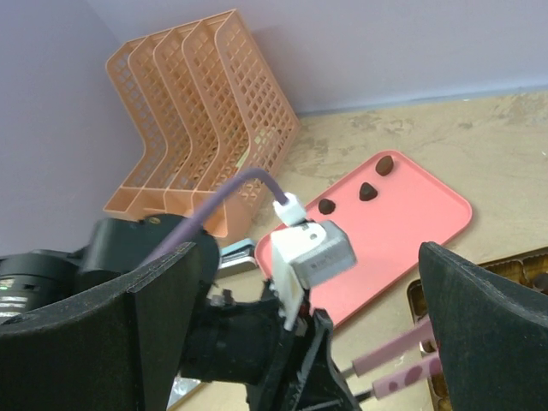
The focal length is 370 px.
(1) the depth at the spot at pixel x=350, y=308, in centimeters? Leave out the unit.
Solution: 50.6
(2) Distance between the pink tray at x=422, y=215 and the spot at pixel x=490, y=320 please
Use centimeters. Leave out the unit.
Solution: 48.4
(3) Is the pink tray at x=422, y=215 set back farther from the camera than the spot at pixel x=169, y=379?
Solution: Yes.
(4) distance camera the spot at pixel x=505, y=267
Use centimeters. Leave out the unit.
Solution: 39.2
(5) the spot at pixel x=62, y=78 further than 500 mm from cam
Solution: Yes.
